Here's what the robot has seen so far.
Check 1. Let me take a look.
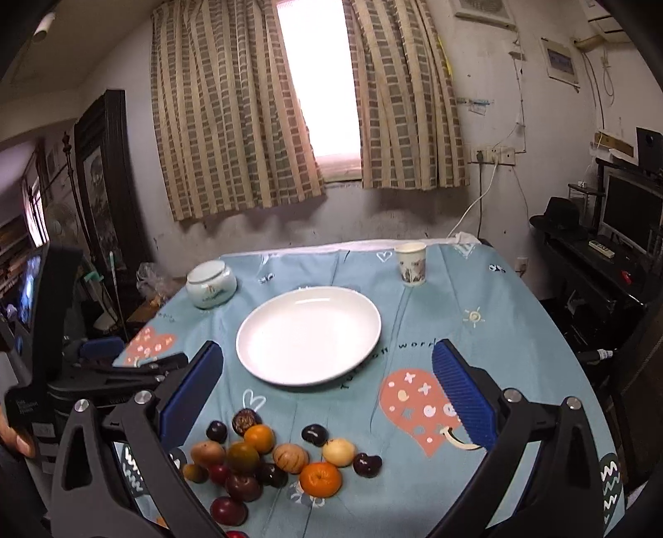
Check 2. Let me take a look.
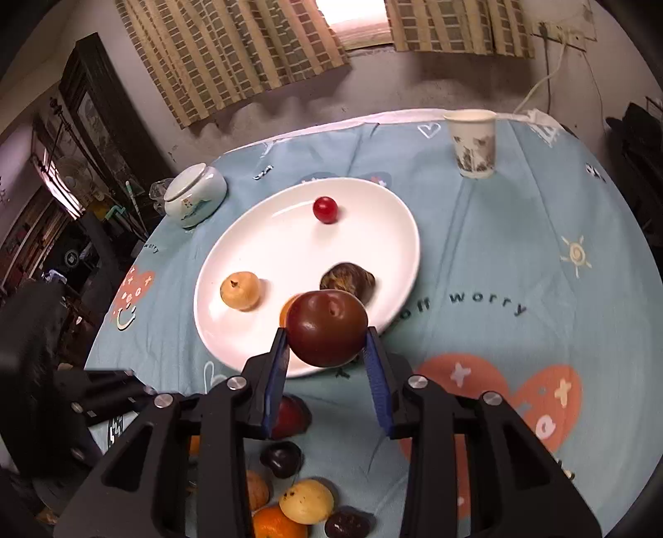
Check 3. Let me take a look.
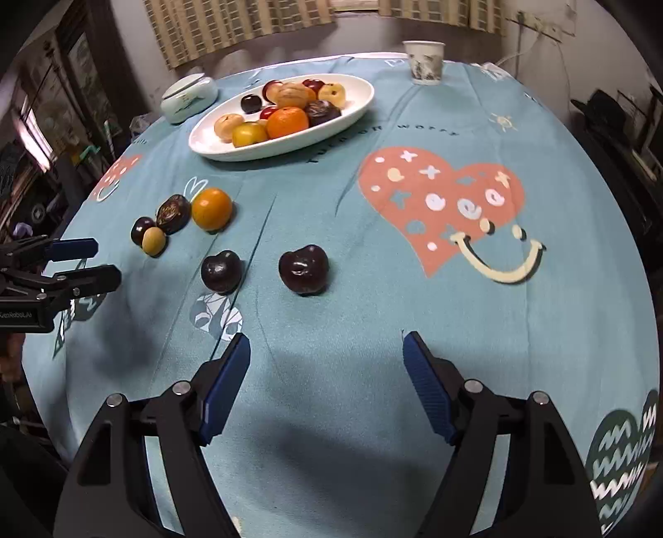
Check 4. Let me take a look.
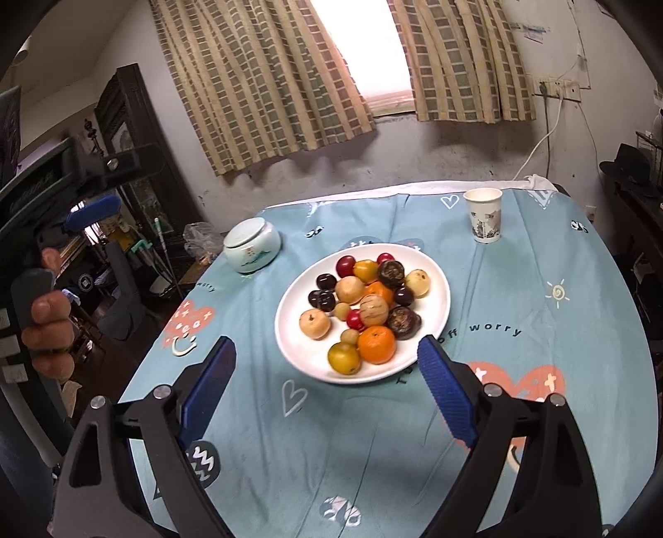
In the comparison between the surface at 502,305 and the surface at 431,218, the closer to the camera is the surface at 502,305.
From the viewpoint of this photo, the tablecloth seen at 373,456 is 21.5 centimeters away.
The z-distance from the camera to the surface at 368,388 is 28.0 centimeters.
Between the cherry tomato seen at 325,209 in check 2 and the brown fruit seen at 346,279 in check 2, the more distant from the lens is the cherry tomato.
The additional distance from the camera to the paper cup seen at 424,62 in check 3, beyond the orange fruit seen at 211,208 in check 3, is 9.7 centimeters.
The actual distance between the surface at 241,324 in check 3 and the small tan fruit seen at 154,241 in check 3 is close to 13.2 centimeters.
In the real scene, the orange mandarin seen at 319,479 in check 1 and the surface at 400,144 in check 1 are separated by 101.6 centimeters, point to point.
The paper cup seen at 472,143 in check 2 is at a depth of 24.1 centimeters.
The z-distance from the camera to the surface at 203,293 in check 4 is 55.2 centimeters.
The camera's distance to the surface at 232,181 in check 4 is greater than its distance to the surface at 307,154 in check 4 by 22.8 centimeters.
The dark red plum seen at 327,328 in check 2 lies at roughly 10.6 centimeters from the camera.
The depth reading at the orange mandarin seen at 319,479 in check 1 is 19.9 centimeters.
